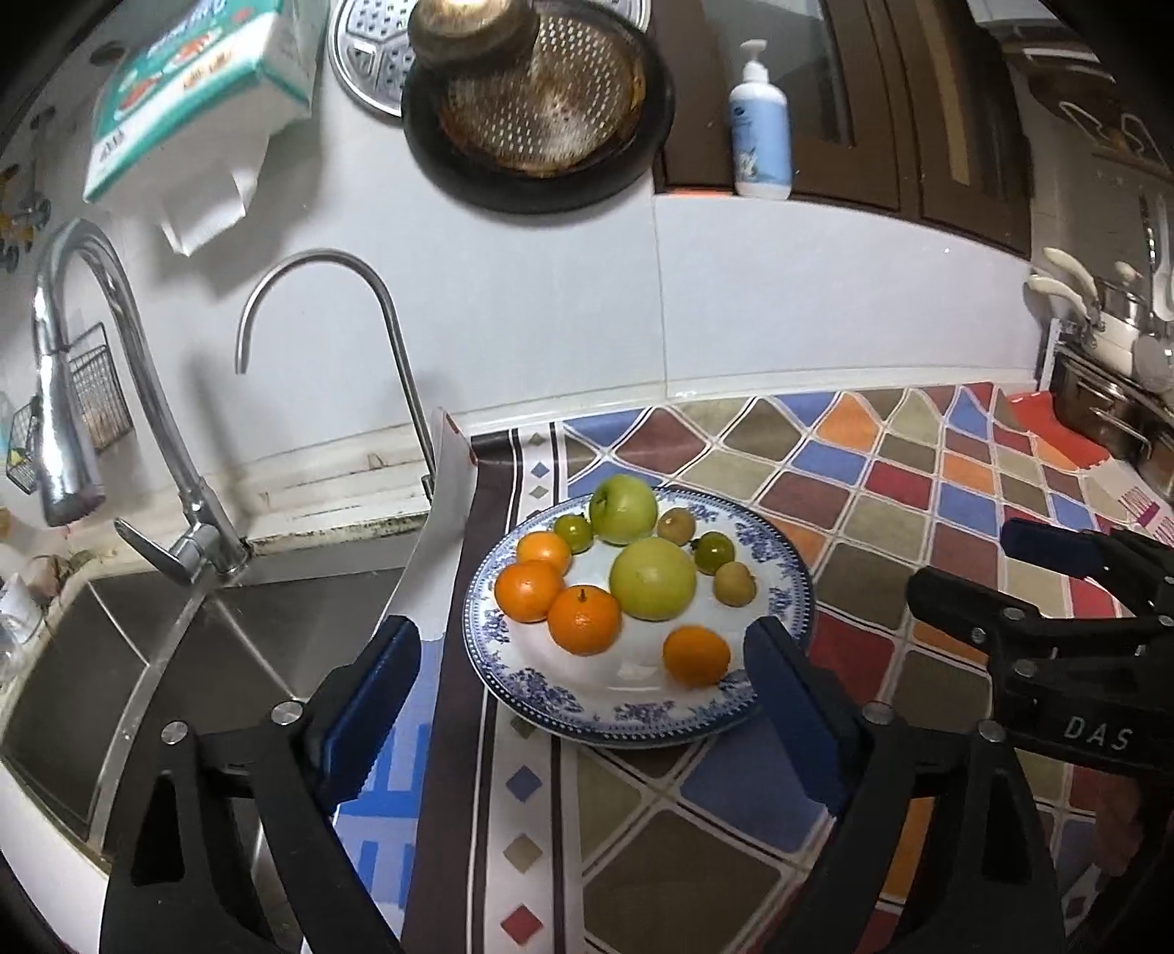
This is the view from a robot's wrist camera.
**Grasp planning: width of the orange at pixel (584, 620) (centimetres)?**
~4.0 centimetres.

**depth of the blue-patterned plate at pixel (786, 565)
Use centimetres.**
~27.2 centimetres.

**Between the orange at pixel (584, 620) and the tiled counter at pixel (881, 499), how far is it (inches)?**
~11.3 inches.

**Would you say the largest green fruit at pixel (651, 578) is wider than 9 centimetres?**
No.

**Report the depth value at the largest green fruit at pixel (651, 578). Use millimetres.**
~245 millimetres.

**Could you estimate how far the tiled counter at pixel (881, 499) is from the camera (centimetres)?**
~33.3 centimetres.

